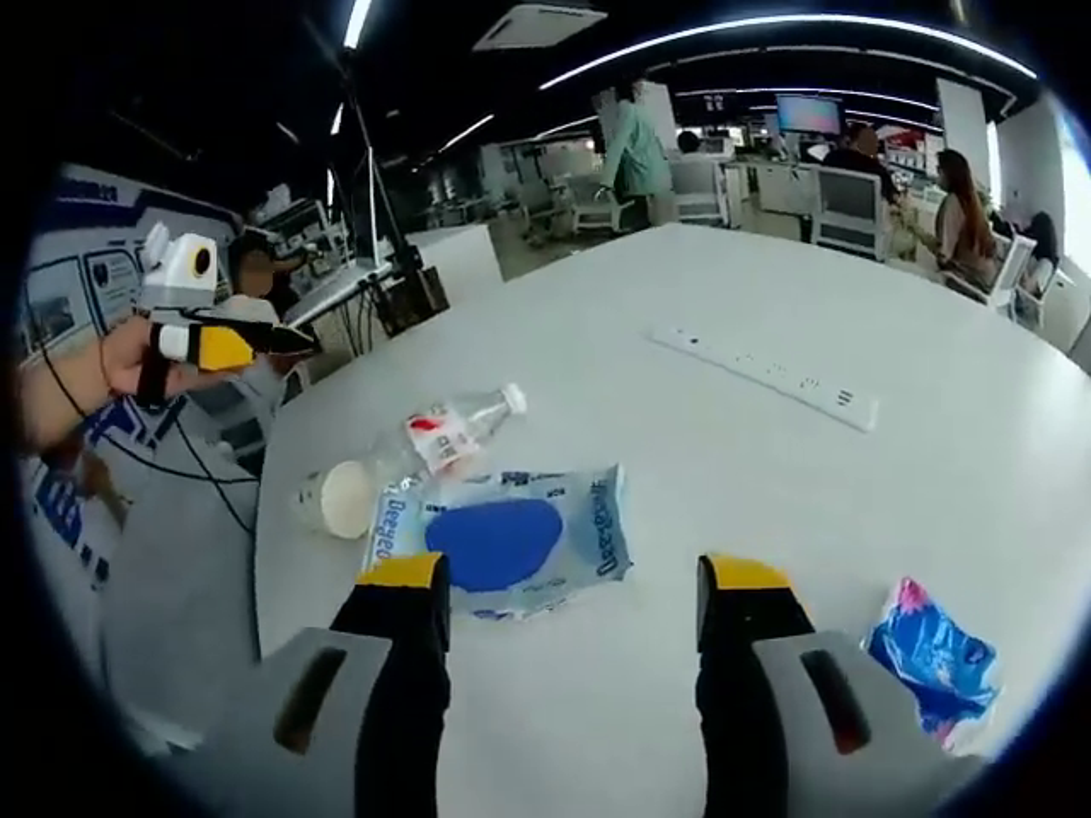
If the bottle @ column 437, row 438 were moved slightly leftward in the frame, would it get farther from the long white power strip in the image?
Yes.
If this image were projected onto a thin translucent screen, which side of the cup would the blue packet @ column 529, row 537 seem to be on, right or left, to someone standing behind the screen?
Left.
To shift a digital zoom from framing the bottle @ column 437, row 438 to framing the long white power strip, which horizontal direction must the view pan in the image, left or right?
Right.
Moving a pointer leftward across the image, is the cup reached after the blue packet @ column 529, row 537?
Yes.
Compared with the long white power strip, does the blue packet @ column 529, row 537 have more room between it and the photo's top edge?
Yes.
